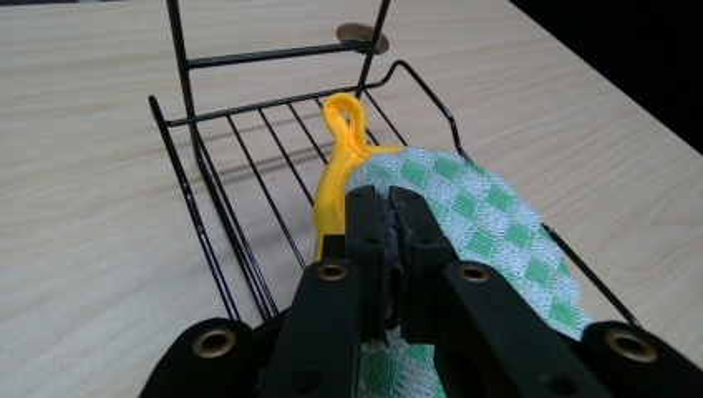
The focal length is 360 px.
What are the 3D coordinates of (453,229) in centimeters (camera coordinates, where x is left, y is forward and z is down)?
(-3.8, 13.6, 1.1)

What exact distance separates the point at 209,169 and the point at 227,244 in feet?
0.166

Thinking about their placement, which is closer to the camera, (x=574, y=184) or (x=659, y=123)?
(x=574, y=184)

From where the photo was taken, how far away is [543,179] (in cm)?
27.2

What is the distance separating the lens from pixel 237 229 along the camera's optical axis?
193 millimetres

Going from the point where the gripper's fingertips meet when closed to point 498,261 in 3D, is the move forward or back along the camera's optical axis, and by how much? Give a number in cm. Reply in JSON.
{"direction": "forward", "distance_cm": 1.8}

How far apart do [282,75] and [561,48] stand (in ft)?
1.088

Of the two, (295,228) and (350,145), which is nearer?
(350,145)

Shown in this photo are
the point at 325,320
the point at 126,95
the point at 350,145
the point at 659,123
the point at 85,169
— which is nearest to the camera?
the point at 325,320

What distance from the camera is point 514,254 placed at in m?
0.135

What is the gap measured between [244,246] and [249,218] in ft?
0.058

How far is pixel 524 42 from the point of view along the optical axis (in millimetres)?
397

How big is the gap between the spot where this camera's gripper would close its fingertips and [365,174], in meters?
0.034

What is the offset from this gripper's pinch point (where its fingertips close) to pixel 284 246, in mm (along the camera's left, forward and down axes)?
(46, 80, 18)

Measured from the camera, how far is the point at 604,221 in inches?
10.31

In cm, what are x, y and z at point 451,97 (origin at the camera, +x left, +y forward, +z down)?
(-8.5, 30.6, -8.7)

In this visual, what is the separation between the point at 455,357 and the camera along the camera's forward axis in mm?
71

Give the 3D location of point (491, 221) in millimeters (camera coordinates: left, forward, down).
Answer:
(-55, 141, 9)

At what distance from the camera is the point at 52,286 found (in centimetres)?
15.8

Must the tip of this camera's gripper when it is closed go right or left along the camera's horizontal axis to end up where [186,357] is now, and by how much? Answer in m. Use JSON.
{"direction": "left", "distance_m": 0.035}

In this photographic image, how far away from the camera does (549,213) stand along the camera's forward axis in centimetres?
25.4

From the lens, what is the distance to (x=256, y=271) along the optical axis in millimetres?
182

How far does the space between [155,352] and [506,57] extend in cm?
38.7

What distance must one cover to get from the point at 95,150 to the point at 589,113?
0.401 meters

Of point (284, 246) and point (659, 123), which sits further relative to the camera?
point (659, 123)

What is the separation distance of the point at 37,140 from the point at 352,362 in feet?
0.760

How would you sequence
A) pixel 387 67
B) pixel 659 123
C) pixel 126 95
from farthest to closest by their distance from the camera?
pixel 659 123 > pixel 387 67 > pixel 126 95
